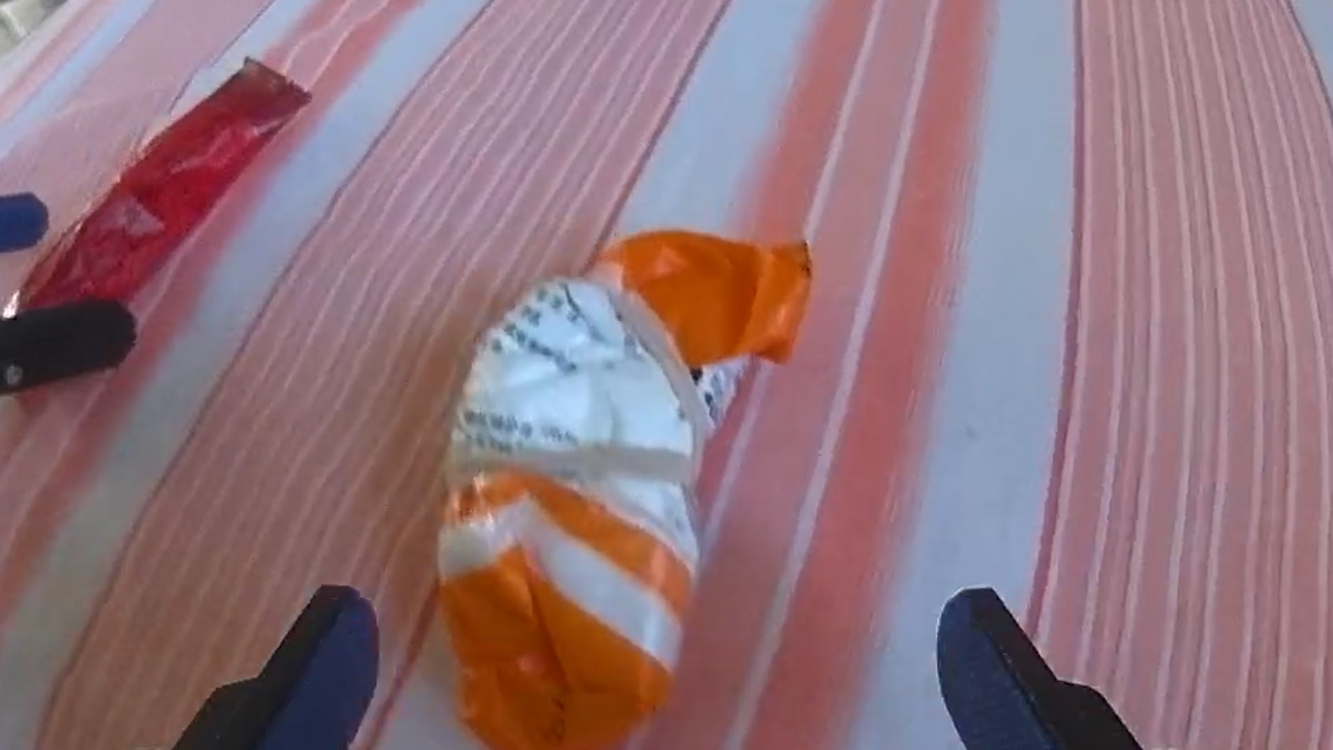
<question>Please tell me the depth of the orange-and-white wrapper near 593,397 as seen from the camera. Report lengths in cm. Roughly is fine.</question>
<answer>The estimated depth of the orange-and-white wrapper near 593,397 from the camera is 14 centimetres.</answer>
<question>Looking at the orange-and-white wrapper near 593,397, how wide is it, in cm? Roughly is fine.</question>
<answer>The true width of the orange-and-white wrapper near 593,397 is 4 centimetres.</answer>
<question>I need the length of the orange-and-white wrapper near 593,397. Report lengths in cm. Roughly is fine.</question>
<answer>In real life, the orange-and-white wrapper near 593,397 is about 10 centimetres long.</answer>
